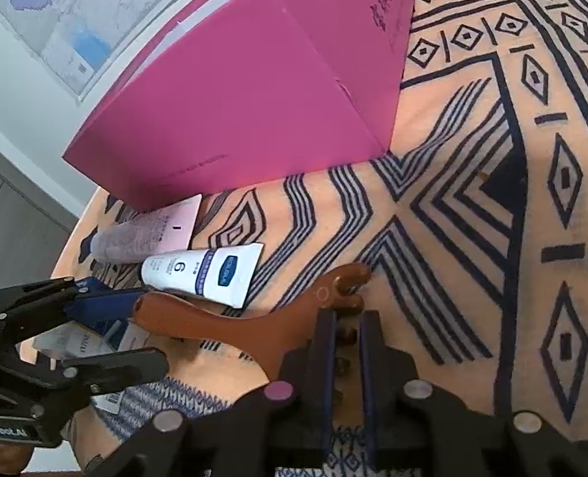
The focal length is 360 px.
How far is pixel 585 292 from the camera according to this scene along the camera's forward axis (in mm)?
82

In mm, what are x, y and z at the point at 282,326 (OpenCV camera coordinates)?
(-5, 32, 129)

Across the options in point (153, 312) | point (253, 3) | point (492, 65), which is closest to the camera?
point (253, 3)

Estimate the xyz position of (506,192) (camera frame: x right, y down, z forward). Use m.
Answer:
(0.080, -0.018, 0.118)

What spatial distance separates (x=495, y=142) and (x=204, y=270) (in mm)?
160

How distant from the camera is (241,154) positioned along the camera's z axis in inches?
8.14

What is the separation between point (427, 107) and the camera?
0.172 m

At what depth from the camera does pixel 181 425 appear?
0.069 m

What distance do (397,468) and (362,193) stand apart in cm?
12.5

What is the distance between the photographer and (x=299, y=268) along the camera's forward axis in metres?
0.167

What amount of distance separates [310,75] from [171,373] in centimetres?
16.8

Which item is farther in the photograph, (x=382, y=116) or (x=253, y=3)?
(x=382, y=116)

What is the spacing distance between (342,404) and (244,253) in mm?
99

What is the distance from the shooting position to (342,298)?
4.89 inches

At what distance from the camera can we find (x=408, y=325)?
118 mm

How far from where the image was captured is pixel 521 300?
95 millimetres

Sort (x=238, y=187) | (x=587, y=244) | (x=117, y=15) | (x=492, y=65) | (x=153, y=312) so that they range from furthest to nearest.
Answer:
1. (x=117, y=15)
2. (x=238, y=187)
3. (x=492, y=65)
4. (x=153, y=312)
5. (x=587, y=244)

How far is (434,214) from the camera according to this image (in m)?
0.136

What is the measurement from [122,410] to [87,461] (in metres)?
0.067

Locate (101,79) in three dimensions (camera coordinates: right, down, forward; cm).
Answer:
(-41.3, -32.1, 61.5)

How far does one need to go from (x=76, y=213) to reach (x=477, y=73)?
1.535m

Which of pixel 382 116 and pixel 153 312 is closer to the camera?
pixel 153 312
